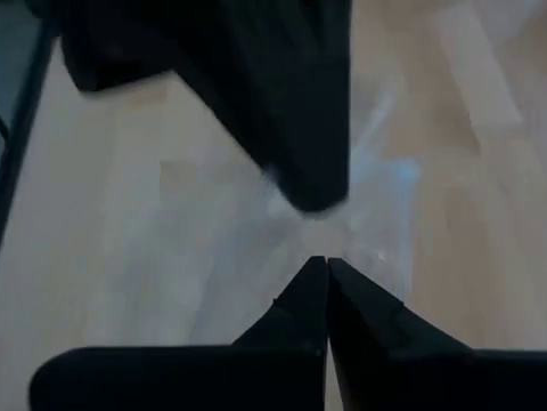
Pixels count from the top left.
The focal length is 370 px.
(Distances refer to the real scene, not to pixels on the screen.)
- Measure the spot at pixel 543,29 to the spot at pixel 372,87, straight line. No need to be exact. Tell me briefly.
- It comes to 7 in.
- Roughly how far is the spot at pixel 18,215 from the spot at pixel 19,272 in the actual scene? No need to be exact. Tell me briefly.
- roughly 2 in
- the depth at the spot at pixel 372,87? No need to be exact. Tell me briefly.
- 13 in from the camera.
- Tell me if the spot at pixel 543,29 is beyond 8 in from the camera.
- Yes
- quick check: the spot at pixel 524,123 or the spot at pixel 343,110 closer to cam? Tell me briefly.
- The spot at pixel 343,110.
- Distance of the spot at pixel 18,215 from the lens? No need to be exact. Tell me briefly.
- That's 12 in.
